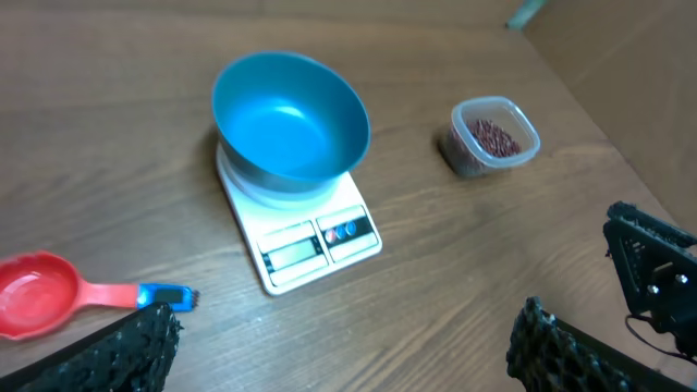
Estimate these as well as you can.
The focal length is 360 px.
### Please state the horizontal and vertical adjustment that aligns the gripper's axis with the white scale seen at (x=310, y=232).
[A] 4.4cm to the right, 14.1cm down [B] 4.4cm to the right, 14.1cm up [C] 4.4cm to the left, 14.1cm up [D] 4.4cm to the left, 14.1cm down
[D]

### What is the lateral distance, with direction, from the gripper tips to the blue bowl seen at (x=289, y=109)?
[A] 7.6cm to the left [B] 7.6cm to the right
[A]

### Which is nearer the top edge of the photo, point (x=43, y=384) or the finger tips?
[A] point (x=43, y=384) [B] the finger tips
[B]

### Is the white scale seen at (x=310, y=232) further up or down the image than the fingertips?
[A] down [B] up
[B]

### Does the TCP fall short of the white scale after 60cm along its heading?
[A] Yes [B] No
[B]

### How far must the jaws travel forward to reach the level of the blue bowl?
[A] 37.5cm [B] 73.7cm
[A]

